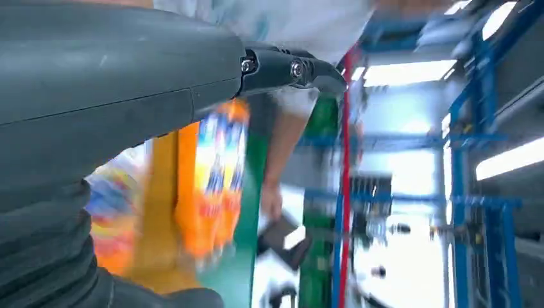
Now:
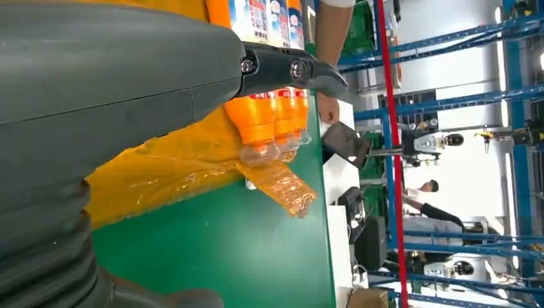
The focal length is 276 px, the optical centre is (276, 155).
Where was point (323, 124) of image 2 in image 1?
[264, 217]
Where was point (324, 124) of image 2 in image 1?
[265, 217]
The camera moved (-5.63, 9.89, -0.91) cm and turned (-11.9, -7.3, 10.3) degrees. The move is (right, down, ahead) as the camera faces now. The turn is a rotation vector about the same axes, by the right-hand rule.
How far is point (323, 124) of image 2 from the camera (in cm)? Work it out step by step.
Same point in image 1: (264, 217)
Lens distortion: small
Without the rotation = (264, 217) rotated by (11.9, 7.3, -10.3) degrees = (305, 157)
Shift in y = 157 - 124 = 33 px
Pixels from centre = 157 - 155 = 2 px
Depth = (focal length * move down - pixels from centre * move ahead) / shift = (276 * 9.89 - 2 * (-0.91)) / 33 = (2729.64 - (-1.82)) / 33 = 2731.46 / 33 = 82.8 cm
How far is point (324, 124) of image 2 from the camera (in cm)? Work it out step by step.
Same point in image 1: (265, 217)
Lens distortion: small
Without the rotation = (265, 217) rotated by (11.9, 7.3, -10.3) degrees = (306, 157)
Shift in y = 157 - 124 = 33 px
Pixels from centre = 157 - 155 = 2 px
Depth = (focal length * move down - pixels from centre * move ahead) / shift = (276 * 9.89 - 2 * (-0.91)) / 33 = (2729.64 - (-1.82)) / 33 = 2731.46 / 33 = 82.8 cm
